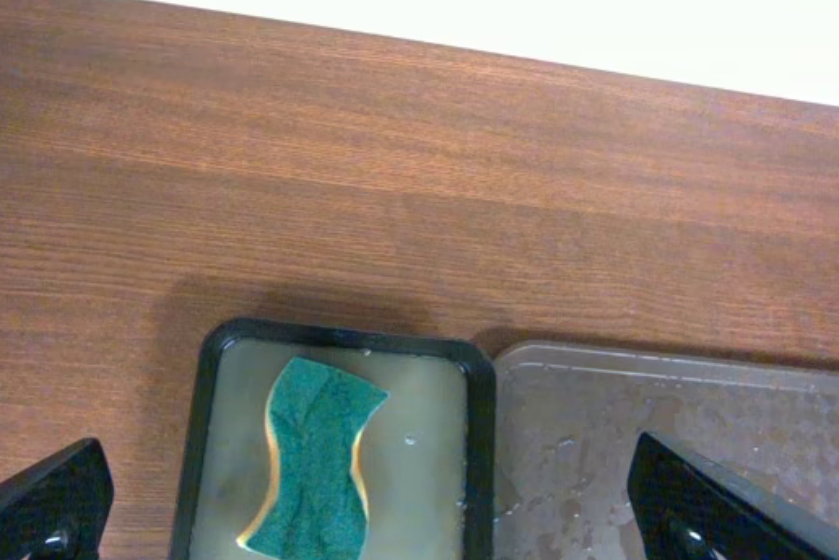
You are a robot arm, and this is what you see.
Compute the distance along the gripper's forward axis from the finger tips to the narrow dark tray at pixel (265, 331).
23.1cm

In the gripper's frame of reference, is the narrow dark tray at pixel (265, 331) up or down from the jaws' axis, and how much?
11.6cm down

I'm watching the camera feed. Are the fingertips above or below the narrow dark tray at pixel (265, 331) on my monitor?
below

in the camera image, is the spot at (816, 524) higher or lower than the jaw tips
lower

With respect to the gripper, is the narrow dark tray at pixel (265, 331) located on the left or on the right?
left

